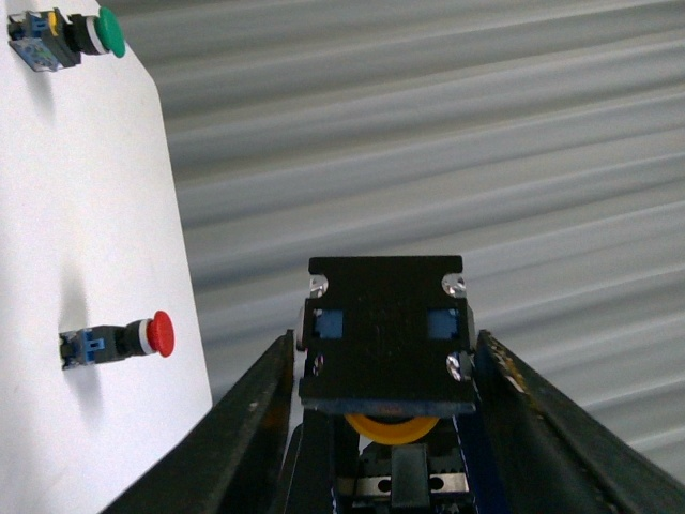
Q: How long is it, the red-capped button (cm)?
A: approximately 3.5 cm
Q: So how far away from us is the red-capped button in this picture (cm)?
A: approximately 34.1 cm
